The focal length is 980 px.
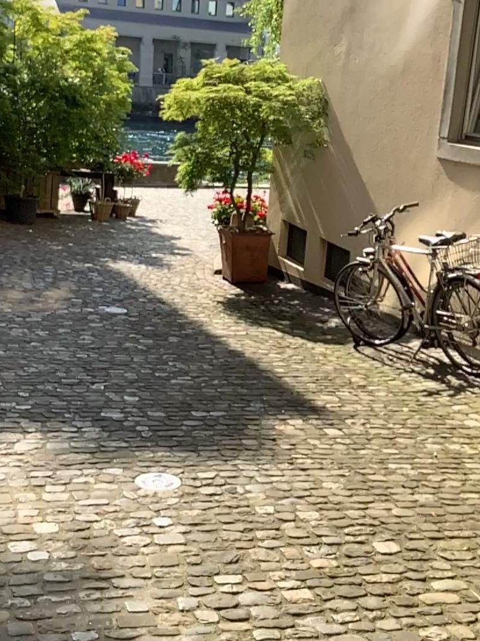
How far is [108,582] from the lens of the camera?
3.12 meters

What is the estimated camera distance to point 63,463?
419cm

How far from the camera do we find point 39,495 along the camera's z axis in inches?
150

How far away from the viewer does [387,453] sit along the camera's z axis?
4.60m

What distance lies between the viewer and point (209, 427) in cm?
494

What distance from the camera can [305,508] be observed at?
3872 millimetres

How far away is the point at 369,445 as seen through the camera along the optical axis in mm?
4730
